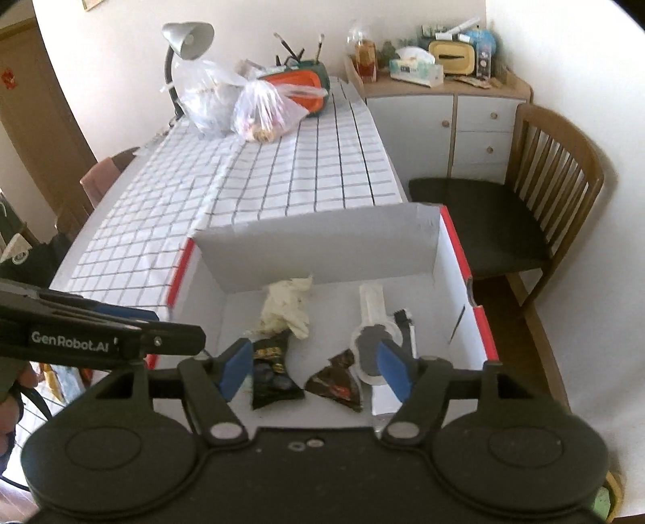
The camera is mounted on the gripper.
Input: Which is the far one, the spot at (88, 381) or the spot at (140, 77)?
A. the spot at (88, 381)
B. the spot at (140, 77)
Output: B
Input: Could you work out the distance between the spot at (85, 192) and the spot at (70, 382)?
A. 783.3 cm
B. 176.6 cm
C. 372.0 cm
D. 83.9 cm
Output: D
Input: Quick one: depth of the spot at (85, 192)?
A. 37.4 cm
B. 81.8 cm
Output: B
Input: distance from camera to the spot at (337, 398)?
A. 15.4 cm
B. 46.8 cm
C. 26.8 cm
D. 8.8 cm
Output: C
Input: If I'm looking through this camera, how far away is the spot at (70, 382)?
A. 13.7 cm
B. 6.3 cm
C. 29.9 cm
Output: C
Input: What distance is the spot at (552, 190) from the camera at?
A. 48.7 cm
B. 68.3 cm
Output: B
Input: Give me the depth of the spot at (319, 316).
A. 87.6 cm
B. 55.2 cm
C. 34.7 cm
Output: C
